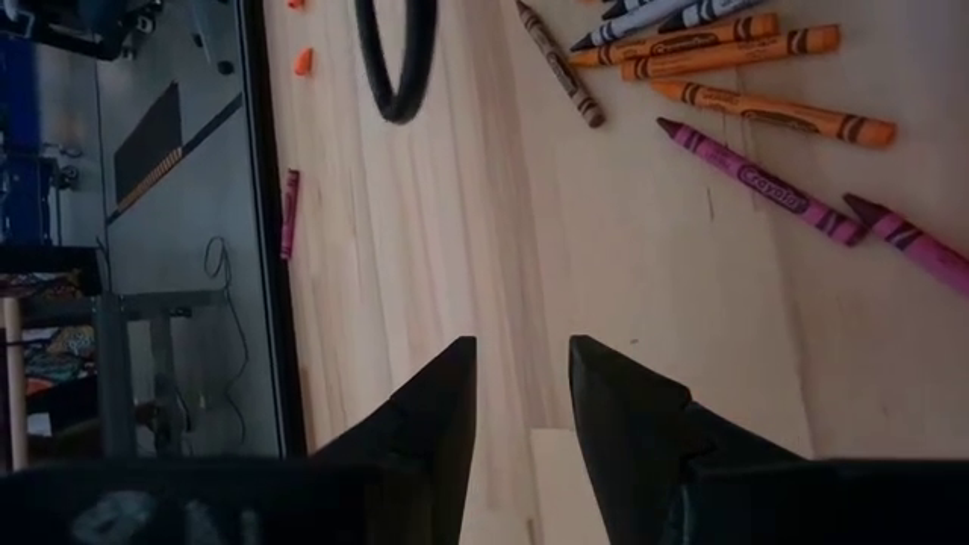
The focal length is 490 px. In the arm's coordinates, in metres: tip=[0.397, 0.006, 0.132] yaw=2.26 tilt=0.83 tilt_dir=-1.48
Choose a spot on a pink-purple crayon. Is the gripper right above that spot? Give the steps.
Pink-purple crayon: at (778, 191)
Spot straight below the gripper: (722, 340)
Gap right in the picture ~ 0.026 m
Gap up in the picture ~ 0.058 m
Picture right, in the arm's axes = (cos(yaw), sin(yaw)) = (cos(2.26), sin(2.26)) = (-0.636, 0.772)
Picture up, in the arm's axes = (-sin(yaw), cos(yaw)) = (-0.772, -0.636)
Move = gap right * picture right + gap up * picture up = 0.026 * (-0.636, 0.772) + 0.058 * (-0.772, -0.636) = (-0.061, -0.017) m
Goal = tip + move = (0.397, 0.006) + (-0.061, -0.017) = (0.336, -0.011) m
Distance to move = sqrt((-0.061)**2 + (-0.017)**2) = 0.063 m
Lined up (within 0.02 m)? 0.063 >= 0.02, so no
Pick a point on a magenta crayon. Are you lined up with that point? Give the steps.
Magenta crayon: at (291, 194)
Spot straight below the gripper: (722, 340)
Gap right in the picture ~ -0.349 m
Gap up in the picture ~ 0.119 m
Picture right, in the arm's axes = (cos(yaw), sin(yaw)) = (cos(2.26), sin(2.26)) = (-0.636, 0.772)
Picture up, in the arm's axes = (-sin(yaw), cos(yaw)) = (-0.772, -0.636)
Move = gap right * picture right + gap up * picture up = -0.349 * (-0.636, 0.772) + 0.119 * (-0.772, -0.636) = (0.130, -0.345) m
Goal = tip + move = (0.397, 0.006) + (0.130, -0.345) = (0.527, -0.339) m
Distance to move = sqrt(0.130**2 + (-0.345)**2) = 0.369 m
Lined up (within 0.02 m)? 0.369 >= 0.02, so no
